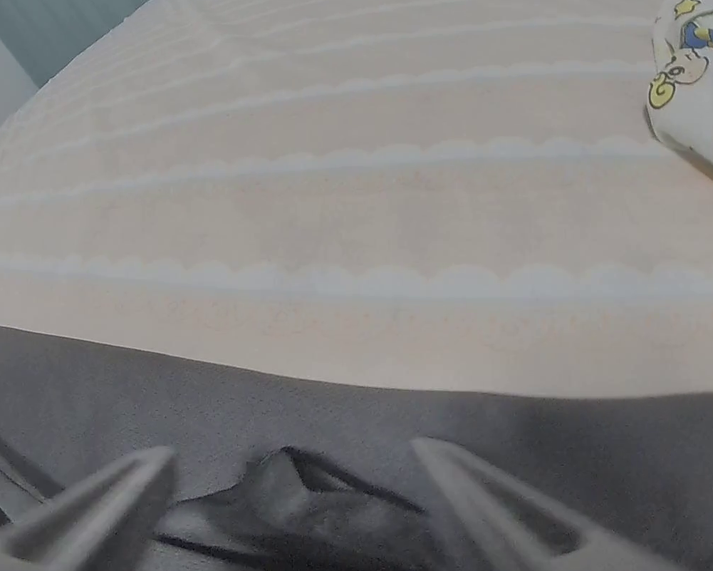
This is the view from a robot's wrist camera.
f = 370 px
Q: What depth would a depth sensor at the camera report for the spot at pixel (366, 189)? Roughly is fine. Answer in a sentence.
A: The depth at the spot at pixel (366, 189) is 7 inches.
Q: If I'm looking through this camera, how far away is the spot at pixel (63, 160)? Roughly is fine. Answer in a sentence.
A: Measured from the camera, the spot at pixel (63, 160) is 11 inches away.
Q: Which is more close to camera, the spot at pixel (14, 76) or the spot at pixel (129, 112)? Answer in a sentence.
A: Of the spot at pixel (14, 76) and the spot at pixel (129, 112), the one in front from the camera's view is the spot at pixel (129, 112).
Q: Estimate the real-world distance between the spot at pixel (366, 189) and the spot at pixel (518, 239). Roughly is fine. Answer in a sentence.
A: The segment joining the spot at pixel (366, 189) and the spot at pixel (518, 239) has a length of 3 inches.
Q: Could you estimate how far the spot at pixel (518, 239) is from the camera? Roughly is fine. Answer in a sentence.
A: From the viewpoint of this photo, the spot at pixel (518, 239) is 6 inches away.
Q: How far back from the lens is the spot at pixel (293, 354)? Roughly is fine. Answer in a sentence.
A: The z-distance from the camera to the spot at pixel (293, 354) is 5 inches.
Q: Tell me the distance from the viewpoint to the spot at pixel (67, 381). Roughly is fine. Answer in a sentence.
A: Measured from the camera, the spot at pixel (67, 381) is 5 inches away.
